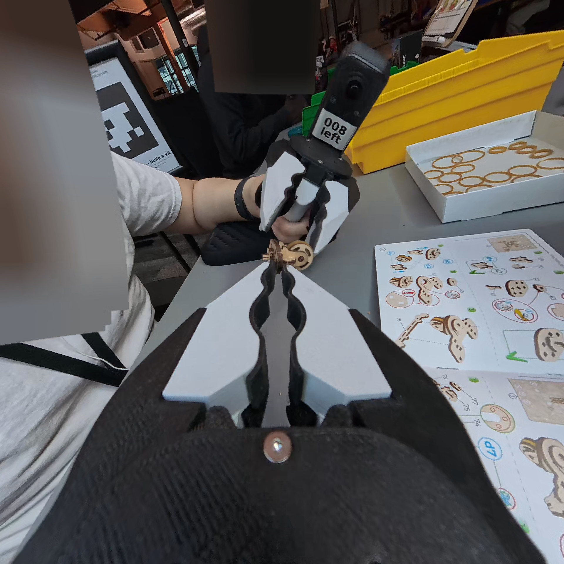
Depth to the spot at (x=366, y=345), please. Measure in m.
=> 0.079 m
What is the depth value of the spot at (x=374, y=14)? Measure in m.
=> 4.134 m
Quick one: depth of the spot at (x=78, y=551)? Measure in m.
=> 0.038 m
Which of these two is further from the camera: the spot at (x=181, y=251), the spot at (x=483, y=364)?
=> The spot at (x=181, y=251)
The spot at (x=531, y=137) vs the spot at (x=516, y=25): is the first one nearer the camera?
=> Yes
